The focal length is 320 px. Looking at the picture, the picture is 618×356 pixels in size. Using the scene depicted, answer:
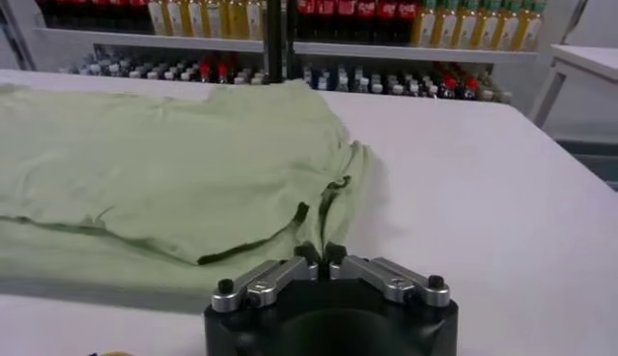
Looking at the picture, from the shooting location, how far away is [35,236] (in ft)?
0.86

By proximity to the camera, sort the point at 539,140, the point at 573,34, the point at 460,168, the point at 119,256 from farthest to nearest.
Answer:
the point at 573,34
the point at 539,140
the point at 460,168
the point at 119,256

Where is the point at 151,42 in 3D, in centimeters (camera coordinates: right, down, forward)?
(-60.7, -52.4, 119.4)

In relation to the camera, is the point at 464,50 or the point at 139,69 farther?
the point at 139,69

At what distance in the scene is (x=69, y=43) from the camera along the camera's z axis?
140.3cm

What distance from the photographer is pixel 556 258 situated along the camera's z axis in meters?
0.26

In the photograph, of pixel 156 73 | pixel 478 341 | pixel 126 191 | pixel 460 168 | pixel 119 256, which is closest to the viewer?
pixel 478 341

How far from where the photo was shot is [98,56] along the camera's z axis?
4.751 ft

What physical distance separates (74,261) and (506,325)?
0.32 metres

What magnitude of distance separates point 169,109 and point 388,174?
0.999 feet

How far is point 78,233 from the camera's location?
26.8 cm

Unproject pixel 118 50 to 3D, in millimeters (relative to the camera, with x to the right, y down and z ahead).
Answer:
(-896, -603, 1464)

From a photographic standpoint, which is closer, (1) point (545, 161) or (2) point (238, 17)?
(1) point (545, 161)

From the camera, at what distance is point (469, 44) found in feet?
3.80

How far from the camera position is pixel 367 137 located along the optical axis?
418 mm

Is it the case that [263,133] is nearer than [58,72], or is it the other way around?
[263,133]

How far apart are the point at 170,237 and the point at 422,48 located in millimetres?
1144

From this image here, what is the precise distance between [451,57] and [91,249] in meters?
1.24

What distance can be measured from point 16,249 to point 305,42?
42.73 inches

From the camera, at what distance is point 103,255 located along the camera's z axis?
0.26m

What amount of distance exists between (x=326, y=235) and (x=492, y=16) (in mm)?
1209

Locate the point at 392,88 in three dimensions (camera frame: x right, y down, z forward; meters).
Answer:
(0.318, -0.371, 1.272)

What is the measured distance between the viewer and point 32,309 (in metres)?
0.20
